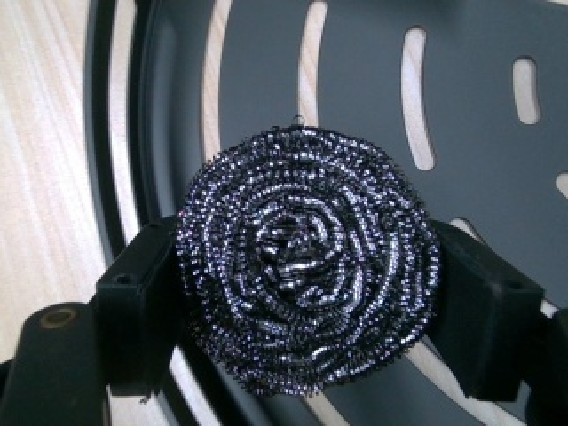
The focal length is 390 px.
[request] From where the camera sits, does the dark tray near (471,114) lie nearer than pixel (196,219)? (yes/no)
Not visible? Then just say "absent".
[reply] No
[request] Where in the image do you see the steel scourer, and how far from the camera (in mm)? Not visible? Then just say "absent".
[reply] (309,258), 75 millimeters
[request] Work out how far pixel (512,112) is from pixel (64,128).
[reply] 180 millimeters
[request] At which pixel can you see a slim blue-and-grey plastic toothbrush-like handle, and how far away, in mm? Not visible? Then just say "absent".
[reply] absent
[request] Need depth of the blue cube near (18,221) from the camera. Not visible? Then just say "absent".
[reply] absent
